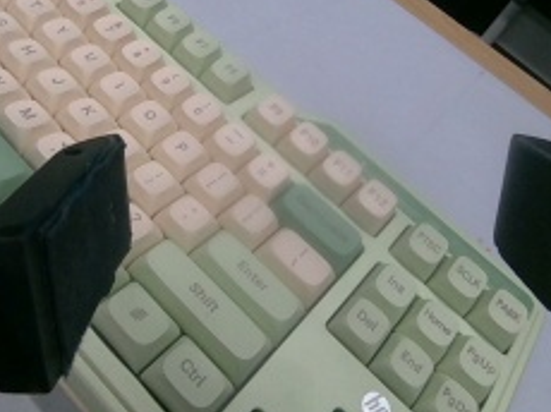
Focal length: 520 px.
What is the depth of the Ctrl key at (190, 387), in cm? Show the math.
True size ≈ 2.1 cm
Edges: (161, 359), (214, 411)
Apparent size = √((214 − 161)² + (411 − 359)²) = 74 px
Distance from the camera = focal length × true size ÷ apparent size = 520 × 2.1 ÷ 74 = 14.8 cm
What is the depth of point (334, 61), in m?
0.346
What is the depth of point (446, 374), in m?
0.181
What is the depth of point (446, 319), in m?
0.187
